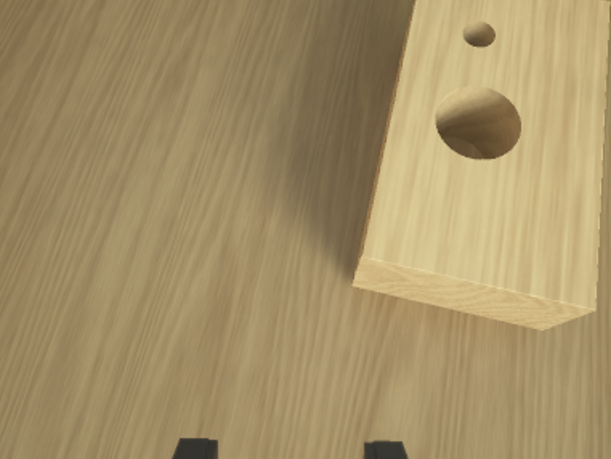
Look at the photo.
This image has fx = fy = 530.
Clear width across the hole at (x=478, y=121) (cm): 4.3 centimeters
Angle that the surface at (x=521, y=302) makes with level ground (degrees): 89 degrees
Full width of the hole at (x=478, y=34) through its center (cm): 1.8 centimeters
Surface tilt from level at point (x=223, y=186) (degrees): 0 degrees
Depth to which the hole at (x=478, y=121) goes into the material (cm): 5.5 centimeters
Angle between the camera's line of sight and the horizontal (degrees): 71 degrees
